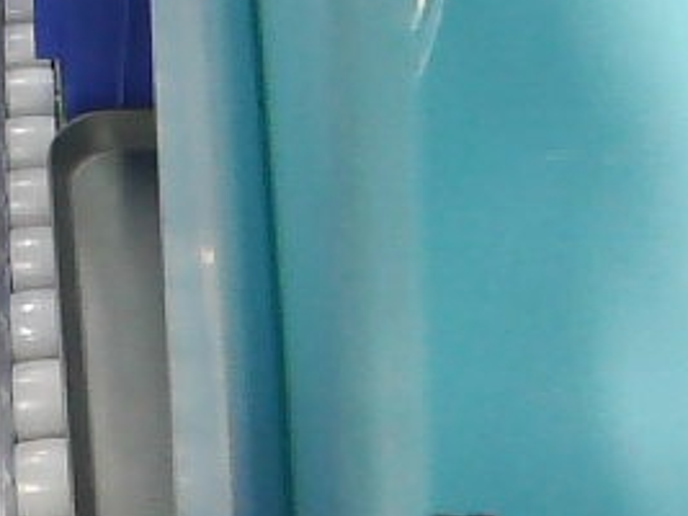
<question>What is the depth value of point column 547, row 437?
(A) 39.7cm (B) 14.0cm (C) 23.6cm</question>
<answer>(C)</answer>
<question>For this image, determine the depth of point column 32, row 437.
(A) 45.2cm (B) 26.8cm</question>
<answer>(A)</answer>
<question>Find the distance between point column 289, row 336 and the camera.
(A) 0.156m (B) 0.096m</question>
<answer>(B)</answer>
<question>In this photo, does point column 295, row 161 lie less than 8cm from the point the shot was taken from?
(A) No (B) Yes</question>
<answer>(A)</answer>
